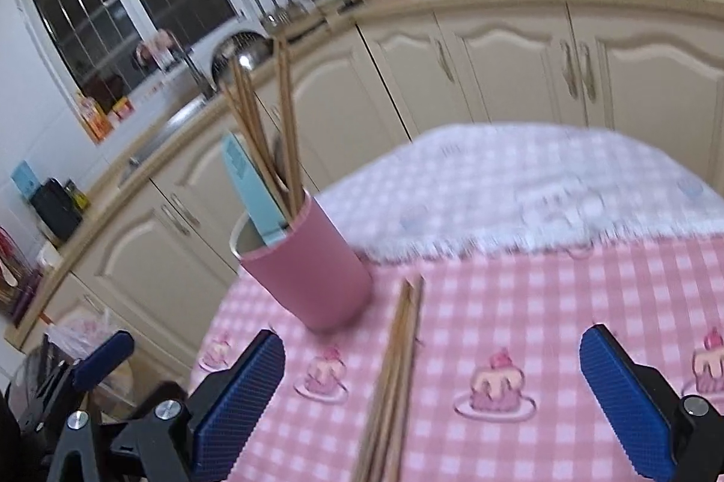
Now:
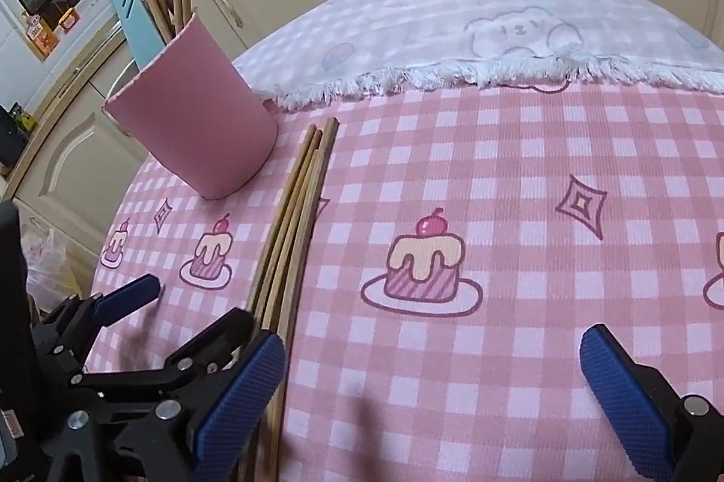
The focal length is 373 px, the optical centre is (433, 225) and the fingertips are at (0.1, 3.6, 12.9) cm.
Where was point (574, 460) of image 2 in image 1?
out of view
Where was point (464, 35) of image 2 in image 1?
[515, 205]
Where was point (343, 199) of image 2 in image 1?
[436, 342]
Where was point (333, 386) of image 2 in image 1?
[435, 467]
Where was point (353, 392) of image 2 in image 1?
[450, 470]
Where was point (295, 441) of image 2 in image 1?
out of view
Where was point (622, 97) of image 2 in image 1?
[631, 254]
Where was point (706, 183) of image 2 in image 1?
[688, 316]
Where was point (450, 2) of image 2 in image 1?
[501, 167]
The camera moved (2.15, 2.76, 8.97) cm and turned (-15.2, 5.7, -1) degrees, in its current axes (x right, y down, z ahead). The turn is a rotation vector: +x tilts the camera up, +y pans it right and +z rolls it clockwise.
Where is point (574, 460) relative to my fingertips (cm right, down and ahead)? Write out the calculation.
Same point in image 1: out of view, so can't triangulate
Depth by eye: about 11.0 cm
Right of the camera: about 5.2 cm
Down from the camera: about 8.7 cm
From the fingertips = (right, down, depth) - fingertips = (5.2, 8.7, 11.0) - (0.1, 3.6, 12.9) = (5.1, 5.1, -1.9) cm
Would the fingertips close on that exact spot? no
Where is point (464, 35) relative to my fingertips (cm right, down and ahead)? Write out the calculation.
Same point in image 1: (515, 205)
Lens distortion: too large to triangulate
Depth by eye: about 24.1 cm
Right of the camera: about 2.2 cm
Down from the camera: about -13.6 cm
From the fingertips = (right, down, depth) - fingertips = (2.2, -13.6, 24.1) - (0.1, 3.6, 12.9) = (2.1, -17.2, 11.2) cm
Would the fingertips close on that exact spot? no
